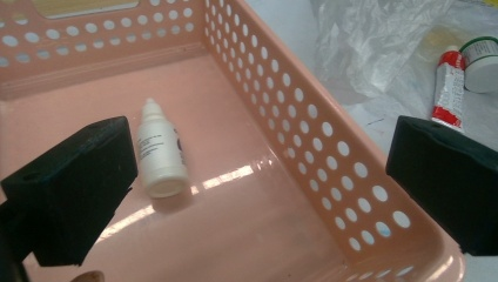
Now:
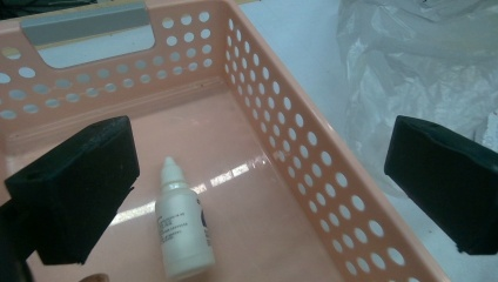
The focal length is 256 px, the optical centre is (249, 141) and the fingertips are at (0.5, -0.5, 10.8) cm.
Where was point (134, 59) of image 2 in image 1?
[120, 16]
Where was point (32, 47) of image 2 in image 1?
out of view
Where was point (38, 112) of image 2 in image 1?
[29, 62]
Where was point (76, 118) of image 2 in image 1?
[66, 71]
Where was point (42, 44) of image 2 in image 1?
out of view
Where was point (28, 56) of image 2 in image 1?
[22, 2]
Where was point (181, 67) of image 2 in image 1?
[164, 29]
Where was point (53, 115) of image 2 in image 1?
[44, 67]
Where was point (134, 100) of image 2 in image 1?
[120, 59]
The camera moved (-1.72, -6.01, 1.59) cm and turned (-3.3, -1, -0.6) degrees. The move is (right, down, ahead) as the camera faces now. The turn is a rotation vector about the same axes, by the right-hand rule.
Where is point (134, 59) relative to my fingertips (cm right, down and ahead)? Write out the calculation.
Same point in image 1: (120, 16)
Lens distortion: small
Without the rotation = (120, 16) rotated by (3.3, 1, 0.6) degrees = (123, -3)
Shift in y = -3 − 59 = -62 px
Pixels from centre = -3 − 141 = -144 px
Depth = (focal length × move down − pixels from centre × move ahead) / shift = (256 × (-6.01) − (-144) × 1.59) / (-62) = (-1538.56 − (-228.96)) / (-62) = -1309.6 / (-62) = 21.1 cm
Right of the camera = (x − centre x) × depth / focal length = (134 − 249) × 21.1 / 256 = -9.5 cm
Down from the camera = (y − centre y) × depth / focal length = (59 − 141) × 21.1 / 256 = -6.8 cm
Offset = (right, down, depth) − fingertips = (-9.5, -6.8, 21.1) − (0.5, -0.5, 10.8) = (-10.0, -6.3, 10.3) cm
If I closed now, would that point be between the fingertips? no
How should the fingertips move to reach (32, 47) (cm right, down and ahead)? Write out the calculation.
Same point in image 1: out of view, so can't triangulate
Depth ≈ 17.3 cm
Right of the camera = (x − centre x) × depth / focal length = (32 − 249) × 17.3 / 256 = -14.7 cm
Down from the camera = (y − centre y) × depth / focal length = (47 − 141) × 17.3 / 256 = -6.4 cm
Offset = (right, down, depth) − fingertips = (-14.7, -6.4, 17.3) − (0.5, -0.5, 10.8) = (-15.2, -5.9, 6.5) cm
If I closed now, would that point be between the fingertips? no
